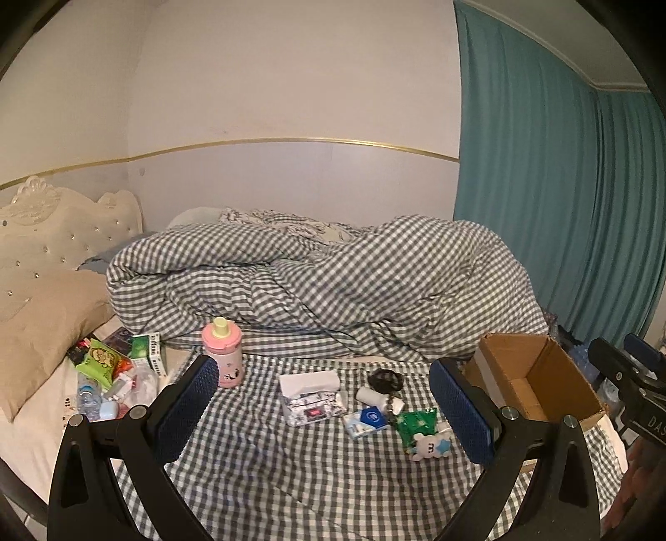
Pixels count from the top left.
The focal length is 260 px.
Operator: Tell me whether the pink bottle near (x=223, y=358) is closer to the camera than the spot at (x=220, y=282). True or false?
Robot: true
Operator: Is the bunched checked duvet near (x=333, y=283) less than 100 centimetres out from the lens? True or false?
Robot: true
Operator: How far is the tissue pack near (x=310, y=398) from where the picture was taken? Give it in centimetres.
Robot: 46.0 centimetres
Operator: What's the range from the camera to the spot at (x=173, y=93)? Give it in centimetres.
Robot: 103.0 centimetres
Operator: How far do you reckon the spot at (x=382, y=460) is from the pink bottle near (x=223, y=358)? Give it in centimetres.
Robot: 35.7 centimetres
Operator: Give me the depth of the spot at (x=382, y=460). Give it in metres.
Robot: 0.358 metres
